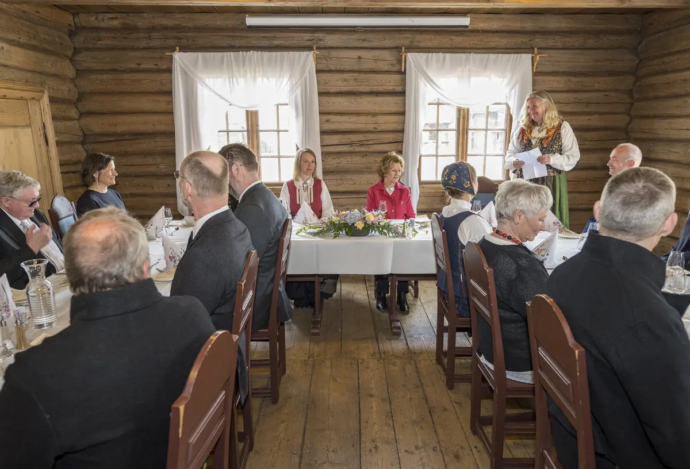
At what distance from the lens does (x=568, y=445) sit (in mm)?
1604

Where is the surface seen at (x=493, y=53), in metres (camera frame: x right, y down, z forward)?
(1.82, -2.22, 5.95)

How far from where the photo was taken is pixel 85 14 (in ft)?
18.8

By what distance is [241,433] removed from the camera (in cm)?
251

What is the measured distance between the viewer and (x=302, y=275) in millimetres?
3885

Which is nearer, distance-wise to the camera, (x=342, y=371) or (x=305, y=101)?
(x=342, y=371)

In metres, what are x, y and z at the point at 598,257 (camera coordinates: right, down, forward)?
(0.77, 0.07, 1.48)

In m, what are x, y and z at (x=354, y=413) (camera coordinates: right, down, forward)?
(0.06, 1.05, 2.85)

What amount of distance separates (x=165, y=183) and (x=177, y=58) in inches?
60.6

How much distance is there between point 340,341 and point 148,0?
3.54 meters

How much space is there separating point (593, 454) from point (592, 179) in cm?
579

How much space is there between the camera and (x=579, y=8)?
214 inches

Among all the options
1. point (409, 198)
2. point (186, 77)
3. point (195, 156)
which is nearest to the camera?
point (195, 156)

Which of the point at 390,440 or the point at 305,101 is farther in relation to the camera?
the point at 305,101

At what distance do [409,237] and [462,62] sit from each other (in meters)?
3.11

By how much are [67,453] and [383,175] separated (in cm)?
387

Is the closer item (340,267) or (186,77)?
(340,267)

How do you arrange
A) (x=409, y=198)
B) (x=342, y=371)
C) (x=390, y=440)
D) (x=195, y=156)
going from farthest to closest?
(x=409, y=198) > (x=342, y=371) > (x=390, y=440) > (x=195, y=156)

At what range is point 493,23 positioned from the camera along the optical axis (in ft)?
19.2

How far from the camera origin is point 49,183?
5.35 m

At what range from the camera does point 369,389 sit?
311 cm

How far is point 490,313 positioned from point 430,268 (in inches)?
67.4

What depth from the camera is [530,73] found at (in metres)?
5.91
